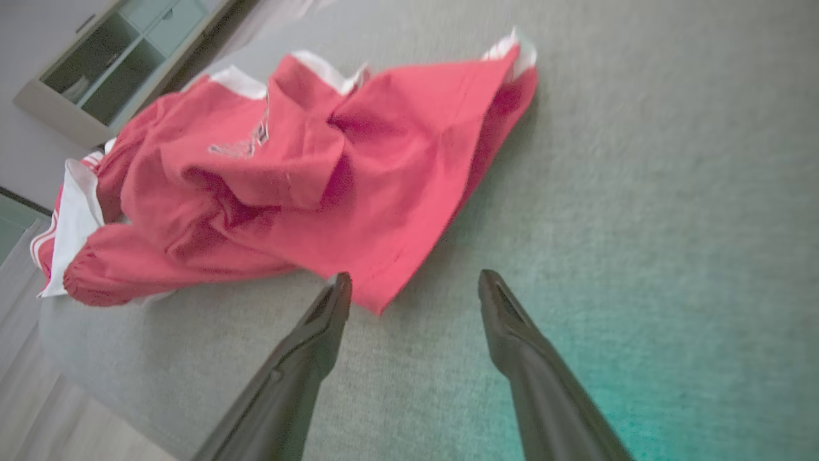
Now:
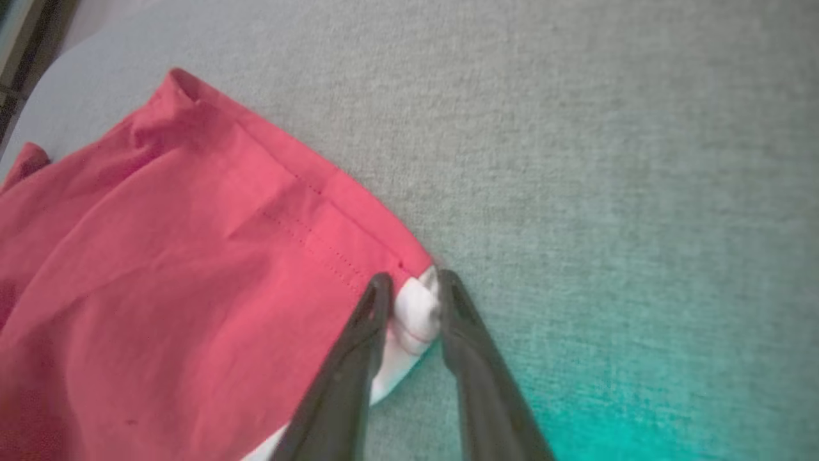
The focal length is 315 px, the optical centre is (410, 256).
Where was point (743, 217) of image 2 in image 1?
out of view
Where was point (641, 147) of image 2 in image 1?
out of view
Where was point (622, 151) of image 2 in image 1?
out of view
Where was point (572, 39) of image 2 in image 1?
out of view
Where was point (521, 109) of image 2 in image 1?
out of view
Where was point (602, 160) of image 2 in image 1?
out of view
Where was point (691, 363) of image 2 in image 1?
out of view
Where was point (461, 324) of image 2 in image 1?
on the gripper
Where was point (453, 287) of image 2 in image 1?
on the gripper
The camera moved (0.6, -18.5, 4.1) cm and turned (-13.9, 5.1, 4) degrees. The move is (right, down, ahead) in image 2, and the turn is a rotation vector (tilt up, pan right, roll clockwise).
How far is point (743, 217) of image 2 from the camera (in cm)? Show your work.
In image 1: out of view, so can't triangulate
Depth by eye: about 7.1 cm
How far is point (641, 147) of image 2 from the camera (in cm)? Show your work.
In image 1: out of view, so can't triangulate
Depth by eye: about 8.1 cm
